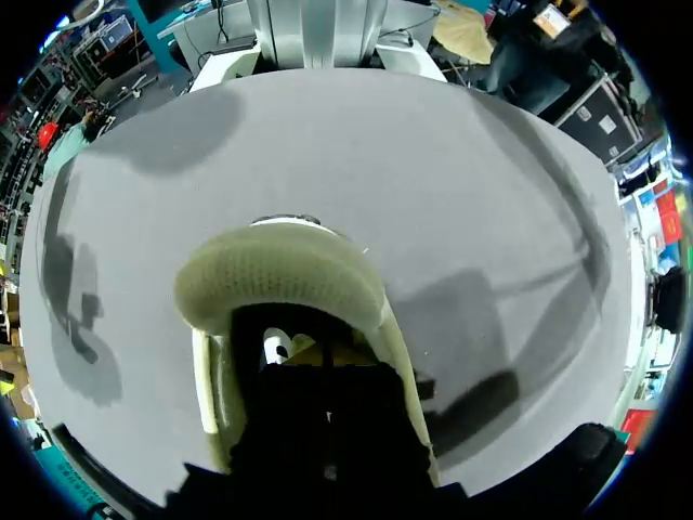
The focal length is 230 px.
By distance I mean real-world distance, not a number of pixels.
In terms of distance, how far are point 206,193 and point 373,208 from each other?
0.14m

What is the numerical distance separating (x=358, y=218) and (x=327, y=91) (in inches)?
5.99

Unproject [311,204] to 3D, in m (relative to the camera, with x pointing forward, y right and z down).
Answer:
(0.168, -0.021, -0.041)

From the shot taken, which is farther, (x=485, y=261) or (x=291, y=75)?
(x=291, y=75)

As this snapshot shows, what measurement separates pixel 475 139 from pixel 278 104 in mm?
214

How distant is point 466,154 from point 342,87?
0.488 ft

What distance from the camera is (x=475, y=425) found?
0.453 feet

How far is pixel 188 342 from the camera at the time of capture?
14.1 centimetres

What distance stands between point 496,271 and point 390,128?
0.16m

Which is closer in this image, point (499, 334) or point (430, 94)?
point (499, 334)

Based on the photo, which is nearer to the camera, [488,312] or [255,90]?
[488,312]

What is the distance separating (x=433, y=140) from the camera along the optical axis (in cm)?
18.9

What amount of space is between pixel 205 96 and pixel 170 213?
6.35 inches

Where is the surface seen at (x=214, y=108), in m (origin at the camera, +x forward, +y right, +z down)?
(0.187, -0.138, -0.167)

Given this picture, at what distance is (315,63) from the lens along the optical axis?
40.8 cm

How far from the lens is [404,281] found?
0.16m

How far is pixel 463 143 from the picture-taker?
192 millimetres

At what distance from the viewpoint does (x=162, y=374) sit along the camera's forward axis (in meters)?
0.13

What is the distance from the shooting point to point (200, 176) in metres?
0.17

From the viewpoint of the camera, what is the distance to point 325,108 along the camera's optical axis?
19.0cm

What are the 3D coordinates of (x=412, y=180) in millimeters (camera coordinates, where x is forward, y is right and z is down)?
(178, 61, -66)
